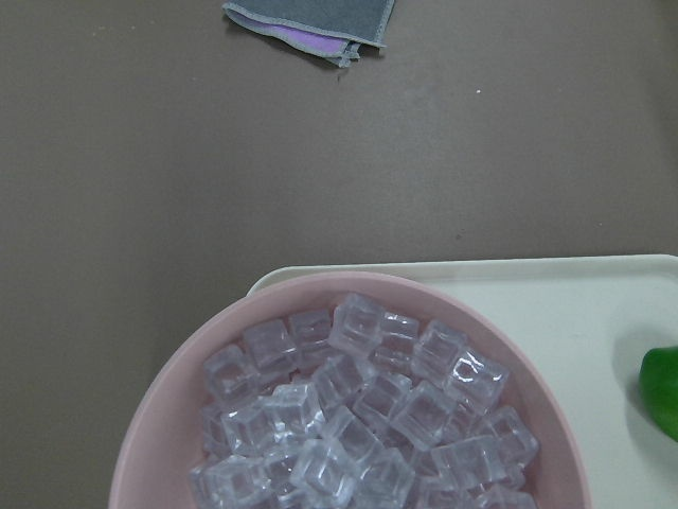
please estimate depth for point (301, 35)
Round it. 16 in
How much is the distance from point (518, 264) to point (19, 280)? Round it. 14 in
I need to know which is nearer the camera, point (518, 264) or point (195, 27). point (518, 264)
